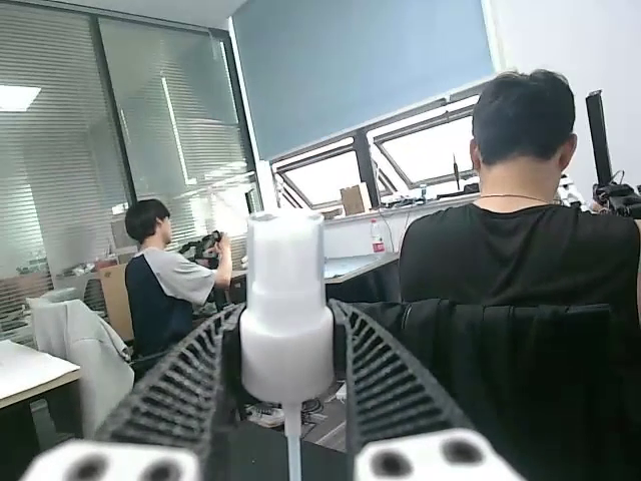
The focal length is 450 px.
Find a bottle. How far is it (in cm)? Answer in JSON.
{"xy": [375, 230], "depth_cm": 265.2}
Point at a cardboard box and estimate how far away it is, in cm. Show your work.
Position in the image: (355, 197)
Edges: (343, 202), (368, 196)
Size in the image = sqrt((368 - 343)^2 + (202 - 196)^2) = 26 px
Actual size: about 17.7 cm
Distance from the camera = focal length * actual size / size in the image = 450 * 17.7 / 26 = 306.3 cm
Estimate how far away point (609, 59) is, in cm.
205.0
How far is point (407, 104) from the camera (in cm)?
272.4
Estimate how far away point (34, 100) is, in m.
2.923
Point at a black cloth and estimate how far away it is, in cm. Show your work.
Position in the image: (161, 316)
Edges: (130, 307), (184, 300)
Size in the image = sqrt((184 - 130)^2 + (307 - 300)^2) = 54 px
Actual size: about 23.7 cm
Distance from the camera = focal length * actual size / size in the image = 450 * 23.7 / 54 = 197.5 cm
